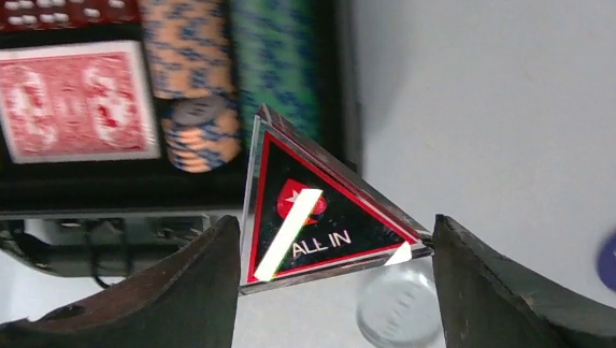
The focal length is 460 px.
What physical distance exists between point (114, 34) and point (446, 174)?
7.82 inches

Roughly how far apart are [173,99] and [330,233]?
0.147 m

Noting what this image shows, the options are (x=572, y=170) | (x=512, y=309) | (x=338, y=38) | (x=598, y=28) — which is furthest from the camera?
(x=572, y=170)

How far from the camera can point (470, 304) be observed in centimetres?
10.3

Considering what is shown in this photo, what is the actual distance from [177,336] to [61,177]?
0.219 meters

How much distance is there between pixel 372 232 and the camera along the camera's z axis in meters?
0.140

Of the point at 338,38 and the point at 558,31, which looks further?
the point at 558,31

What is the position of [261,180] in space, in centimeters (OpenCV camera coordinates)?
(-1.3, 0.2, 13.4)

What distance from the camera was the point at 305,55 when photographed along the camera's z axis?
0.219 metres

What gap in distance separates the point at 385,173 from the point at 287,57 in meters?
0.096

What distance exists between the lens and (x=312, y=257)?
146 mm

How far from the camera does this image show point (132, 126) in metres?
0.261

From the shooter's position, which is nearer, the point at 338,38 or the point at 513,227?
the point at 338,38

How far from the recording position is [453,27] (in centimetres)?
24.2

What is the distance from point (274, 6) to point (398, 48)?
2.98 inches

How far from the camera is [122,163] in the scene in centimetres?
26.9

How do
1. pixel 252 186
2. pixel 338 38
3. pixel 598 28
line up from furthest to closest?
pixel 598 28 → pixel 338 38 → pixel 252 186

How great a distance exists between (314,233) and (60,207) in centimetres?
18.1

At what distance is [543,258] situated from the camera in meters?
0.273

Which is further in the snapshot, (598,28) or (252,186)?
(598,28)

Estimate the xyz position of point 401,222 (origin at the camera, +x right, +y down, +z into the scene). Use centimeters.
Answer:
(2.8, 1.5, 13.8)

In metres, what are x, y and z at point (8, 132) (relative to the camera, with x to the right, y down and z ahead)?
(-0.171, -0.024, 0.276)

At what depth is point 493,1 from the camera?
0.769 feet
